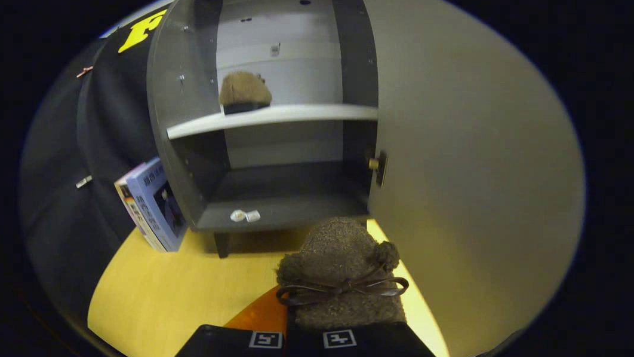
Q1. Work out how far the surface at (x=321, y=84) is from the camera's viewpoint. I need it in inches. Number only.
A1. 19.5

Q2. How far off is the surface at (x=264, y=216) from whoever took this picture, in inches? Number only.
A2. 13.8

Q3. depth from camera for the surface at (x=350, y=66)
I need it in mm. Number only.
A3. 408

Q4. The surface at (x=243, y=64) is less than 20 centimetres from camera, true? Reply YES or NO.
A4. NO

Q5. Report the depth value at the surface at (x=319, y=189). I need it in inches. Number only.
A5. 17.8

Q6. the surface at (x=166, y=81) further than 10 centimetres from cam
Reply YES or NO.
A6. YES

